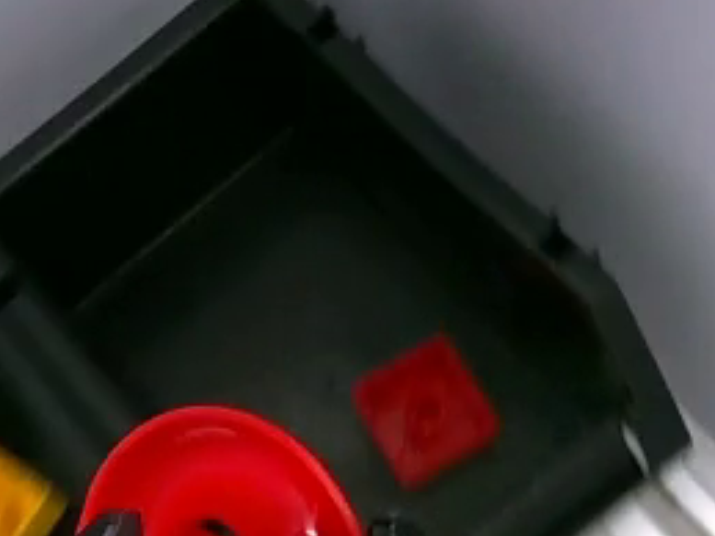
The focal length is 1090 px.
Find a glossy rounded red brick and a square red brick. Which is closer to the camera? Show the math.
Glossy rounded red brick: at (258, 504), depth: about 13.9 cm
Square red brick: at (426, 407), depth: about 32.4 cm
Comparison: 13.9 < 32.4
Answer: glossy rounded red brick
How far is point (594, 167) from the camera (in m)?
0.284
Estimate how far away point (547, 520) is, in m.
0.291
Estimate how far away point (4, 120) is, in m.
0.357
